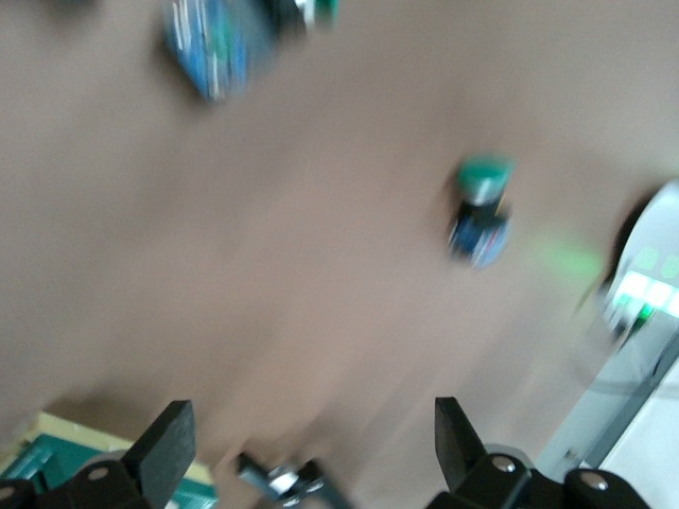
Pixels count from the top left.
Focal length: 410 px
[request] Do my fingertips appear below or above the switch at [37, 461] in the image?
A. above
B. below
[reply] A
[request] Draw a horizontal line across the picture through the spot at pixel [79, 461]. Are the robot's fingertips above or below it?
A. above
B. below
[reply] A
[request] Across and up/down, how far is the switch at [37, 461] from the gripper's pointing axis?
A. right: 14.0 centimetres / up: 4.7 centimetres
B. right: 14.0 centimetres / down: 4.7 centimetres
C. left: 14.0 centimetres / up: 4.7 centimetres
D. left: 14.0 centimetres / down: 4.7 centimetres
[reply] D
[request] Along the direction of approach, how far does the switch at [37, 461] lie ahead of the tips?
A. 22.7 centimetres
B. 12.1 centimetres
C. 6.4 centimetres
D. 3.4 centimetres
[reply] D
